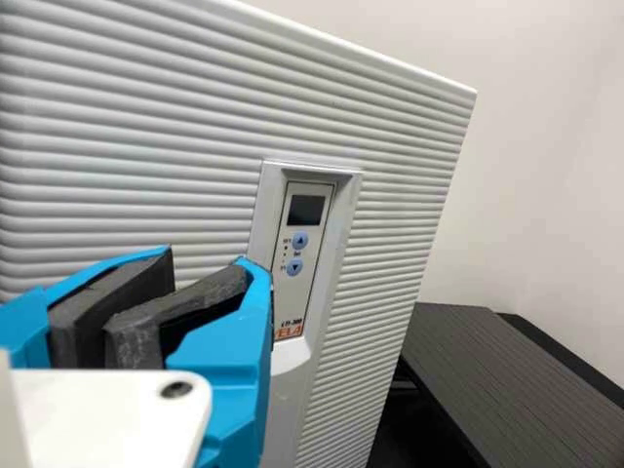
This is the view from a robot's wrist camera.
Which has more distance from the camera: the ribbed door @ (400, 209) or the control panel @ (300, 255)?
Answer:
The ribbed door
how far is it point (583, 350) to the ribbed door @ (400, 209)
Answer:
733 millimetres
For point (229, 182) and point (33, 160), whose distance to the camera is larger?
Answer:
Point (229, 182)
Point (583, 350): less than 500 millimetres from camera? Yes or no?
Answer:
No
Work out how far point (490, 166) is from the camera's viewpoint.
Answer:
824 millimetres
Seen from the camera, which is farther off, point (573, 223) or point (273, 207)?
Answer:
Point (573, 223)
distance from point (229, 182) to the control panel @ (300, 255)?
Answer:
77 millimetres
Compute the depth of point (536, 143) in camera coordinates.
Answer:
840 millimetres
